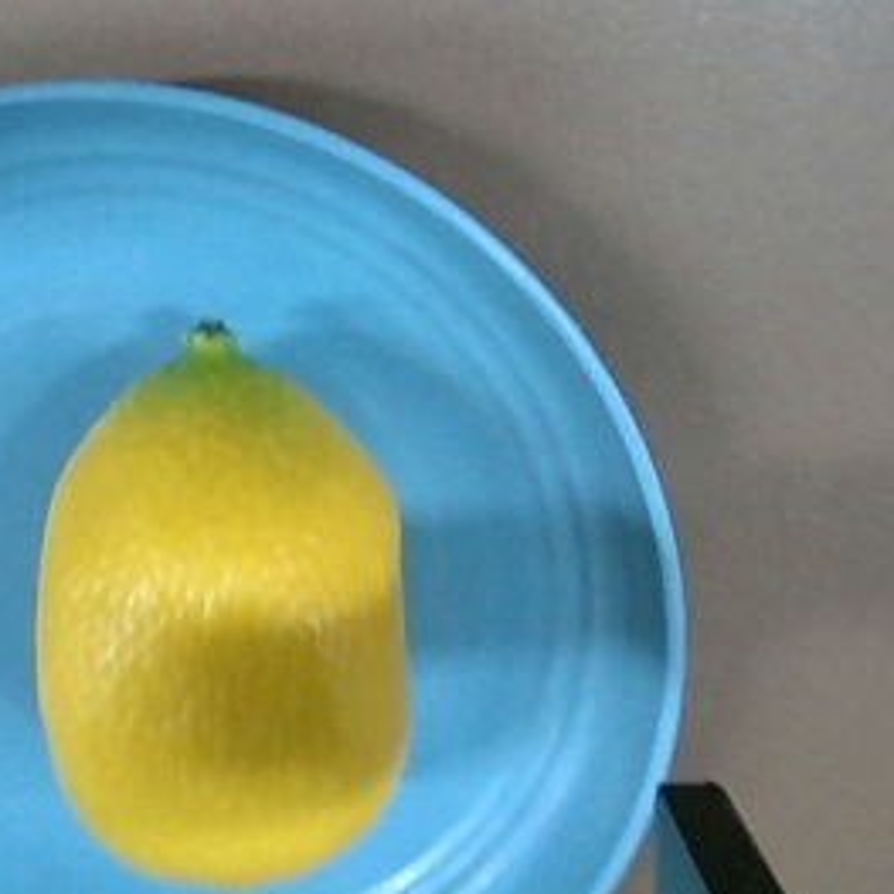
the lemon at [226, 667] est. width (centimeters): 5.7
viewer distance to the lemon at [226, 667] (centimeters): 19.2
max dimension of the lemon at [226, 667] (centimeters): 8.8
